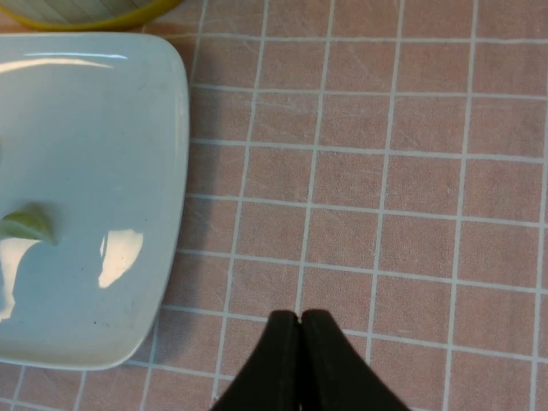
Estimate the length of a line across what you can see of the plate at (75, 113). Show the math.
Actual size ≈ 24.2 cm
Edges: (46, 33), (46, 367)
Apparent size = 367 − 33 = 334 px
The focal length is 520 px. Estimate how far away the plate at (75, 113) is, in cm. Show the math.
Distance from the camera = focal length × actual size / apparent size = 520 × 24.2 / 334 = 37.7 cm
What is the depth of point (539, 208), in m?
0.315
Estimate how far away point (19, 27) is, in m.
0.420
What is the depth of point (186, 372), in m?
0.344
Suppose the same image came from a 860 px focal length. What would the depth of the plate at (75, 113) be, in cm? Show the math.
Distance from the camera = focal length × actual size / apparent size = 860 × 24.2 / 334 = 62.3 cm
